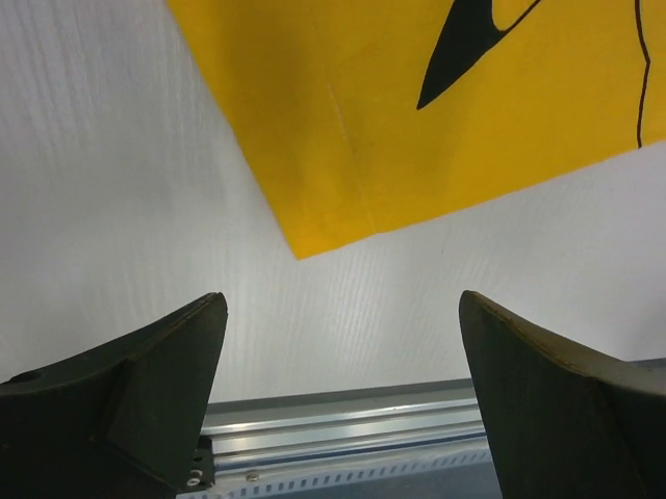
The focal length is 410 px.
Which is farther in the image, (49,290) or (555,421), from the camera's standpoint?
(49,290)

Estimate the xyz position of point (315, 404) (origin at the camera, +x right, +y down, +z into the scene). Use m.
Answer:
(-0.017, 0.115, 0.302)

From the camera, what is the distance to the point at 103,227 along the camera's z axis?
0.560 feet

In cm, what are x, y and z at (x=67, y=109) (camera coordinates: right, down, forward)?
(-9.4, -4.9, 13.9)

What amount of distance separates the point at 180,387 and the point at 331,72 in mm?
117

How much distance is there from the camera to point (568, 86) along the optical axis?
0.563 feet

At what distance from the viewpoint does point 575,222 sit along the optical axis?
0.23m

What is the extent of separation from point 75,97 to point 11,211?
58 millimetres

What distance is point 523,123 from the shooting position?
179mm

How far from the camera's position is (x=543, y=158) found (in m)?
0.19

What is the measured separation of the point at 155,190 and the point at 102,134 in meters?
0.03

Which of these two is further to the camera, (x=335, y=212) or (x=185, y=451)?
(x=335, y=212)

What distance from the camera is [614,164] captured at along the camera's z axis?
206mm

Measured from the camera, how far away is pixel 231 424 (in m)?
0.29

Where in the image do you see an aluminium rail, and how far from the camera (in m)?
(343, 416), 0.312 m

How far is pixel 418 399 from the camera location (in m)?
0.32

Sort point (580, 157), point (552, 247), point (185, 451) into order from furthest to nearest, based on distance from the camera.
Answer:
point (552, 247)
point (580, 157)
point (185, 451)

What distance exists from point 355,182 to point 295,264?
0.175 feet
